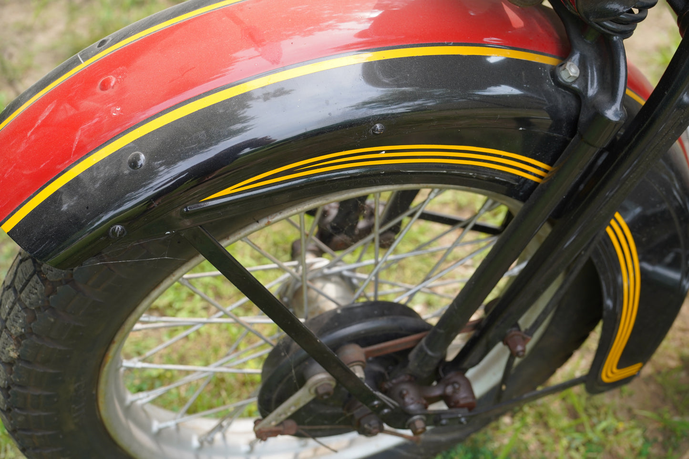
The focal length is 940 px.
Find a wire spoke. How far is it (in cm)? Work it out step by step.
Pixel: (200, 325)
Opposite edges: (138, 358), (286, 276)
Apparent span = √((286 - 138)² + (358 - 276)²) = 169 px
True span ≈ 19.0 cm
Depth = focal length · true span / apparent span = 940 · 19.0 / 169 = 105.7 cm
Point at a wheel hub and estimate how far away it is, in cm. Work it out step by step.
Pixel: (337, 337)
Opposite edges: (262, 415), (406, 307)
Apparent span = √((406 - 262)² + (415 - 307)²) = 180 px
True span ≈ 18.0 cm
Depth = focal length · true span / apparent span = 940 · 18.0 / 180 = 94.0 cm
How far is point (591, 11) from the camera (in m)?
0.728
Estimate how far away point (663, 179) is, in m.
0.870
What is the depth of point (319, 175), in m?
0.762
